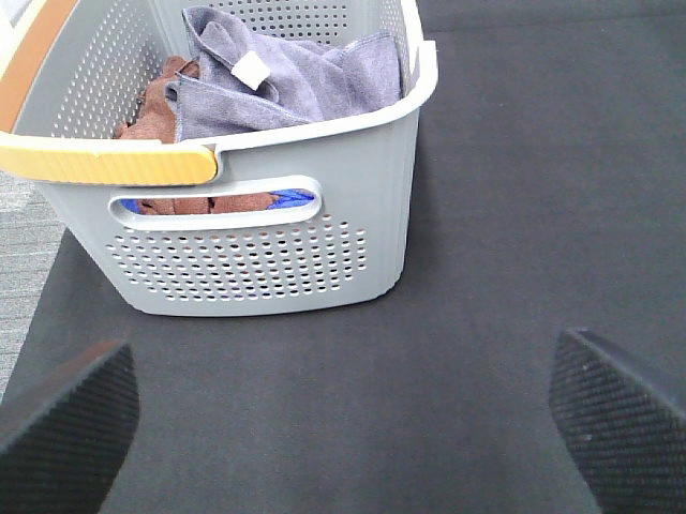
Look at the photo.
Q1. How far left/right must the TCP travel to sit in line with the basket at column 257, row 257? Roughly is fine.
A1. Left by 2 inches

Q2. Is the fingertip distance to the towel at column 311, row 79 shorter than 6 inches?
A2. No

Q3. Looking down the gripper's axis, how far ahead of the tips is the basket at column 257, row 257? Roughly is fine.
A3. About 8 inches

